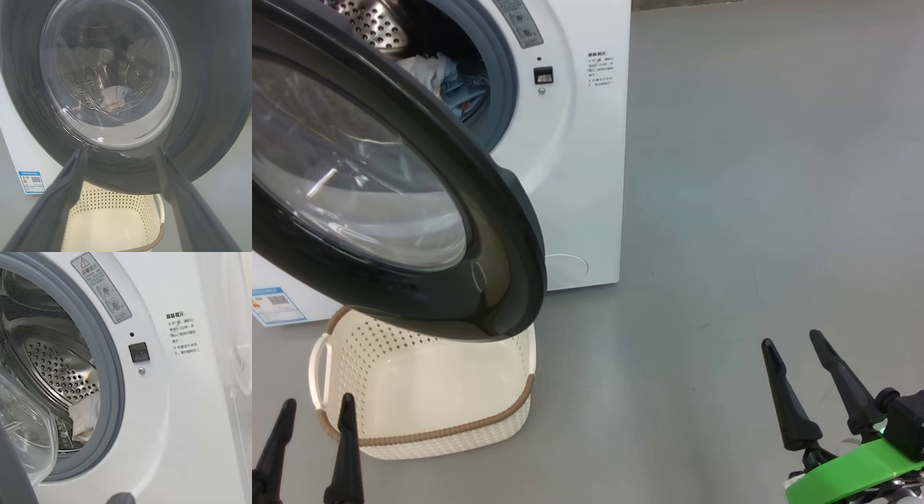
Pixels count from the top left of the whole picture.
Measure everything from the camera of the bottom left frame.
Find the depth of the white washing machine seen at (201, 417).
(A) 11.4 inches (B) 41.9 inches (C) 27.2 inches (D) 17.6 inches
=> D
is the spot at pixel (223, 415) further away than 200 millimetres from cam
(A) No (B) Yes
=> B
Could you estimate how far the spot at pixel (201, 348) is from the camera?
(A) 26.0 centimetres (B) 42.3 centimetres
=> B
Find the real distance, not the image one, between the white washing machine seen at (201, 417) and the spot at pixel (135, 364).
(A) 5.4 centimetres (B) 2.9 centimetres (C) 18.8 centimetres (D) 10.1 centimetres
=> D
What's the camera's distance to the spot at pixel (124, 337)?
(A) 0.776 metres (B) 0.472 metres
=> B
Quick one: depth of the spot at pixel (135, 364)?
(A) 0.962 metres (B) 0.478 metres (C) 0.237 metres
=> B
